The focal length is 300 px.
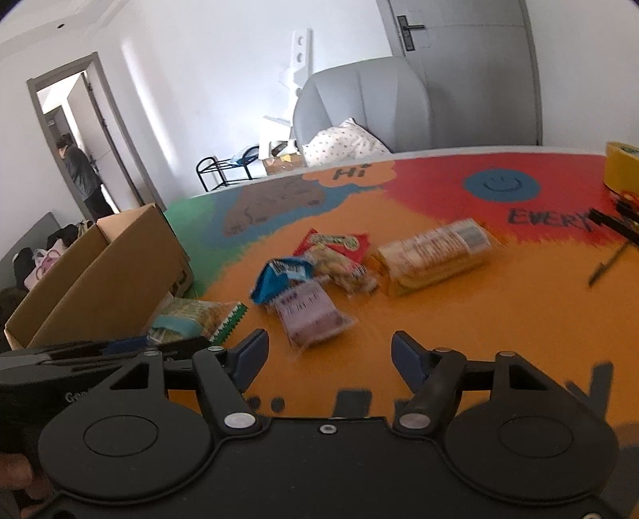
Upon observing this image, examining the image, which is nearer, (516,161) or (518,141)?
(516,161)

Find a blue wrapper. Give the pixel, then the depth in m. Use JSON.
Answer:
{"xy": [282, 276], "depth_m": 0.237}

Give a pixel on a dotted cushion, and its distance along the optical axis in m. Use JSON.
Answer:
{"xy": [344, 144], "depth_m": 0.896}

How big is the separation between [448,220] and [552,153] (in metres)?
0.261

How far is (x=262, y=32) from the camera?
5.000 ft

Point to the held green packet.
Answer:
[196, 317]

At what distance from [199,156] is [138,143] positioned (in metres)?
0.734

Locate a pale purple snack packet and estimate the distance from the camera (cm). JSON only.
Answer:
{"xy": [312, 315], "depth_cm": 19.5}

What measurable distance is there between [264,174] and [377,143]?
137.0 cm

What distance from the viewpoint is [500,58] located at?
1.216 meters

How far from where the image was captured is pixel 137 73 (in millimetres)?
1925

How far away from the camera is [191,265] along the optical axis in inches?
14.07

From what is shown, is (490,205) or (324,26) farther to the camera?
(324,26)

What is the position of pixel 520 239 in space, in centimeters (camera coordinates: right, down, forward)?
(17.0, -2.1, 22.4)

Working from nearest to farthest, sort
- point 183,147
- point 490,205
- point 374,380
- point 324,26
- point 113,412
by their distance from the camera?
point 113,412
point 374,380
point 490,205
point 324,26
point 183,147

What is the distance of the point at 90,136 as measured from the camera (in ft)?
7.321

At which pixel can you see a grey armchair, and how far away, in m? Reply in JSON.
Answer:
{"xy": [360, 100], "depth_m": 0.921}

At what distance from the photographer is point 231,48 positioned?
1.648 meters

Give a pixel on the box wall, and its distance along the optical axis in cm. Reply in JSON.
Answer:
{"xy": [116, 280], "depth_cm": 21.4}

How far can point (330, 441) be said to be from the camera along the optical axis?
51 millimetres

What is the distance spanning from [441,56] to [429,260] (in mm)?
1776

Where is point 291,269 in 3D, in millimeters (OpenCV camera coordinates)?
(-29, 5, 240)

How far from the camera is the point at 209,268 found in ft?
1.102
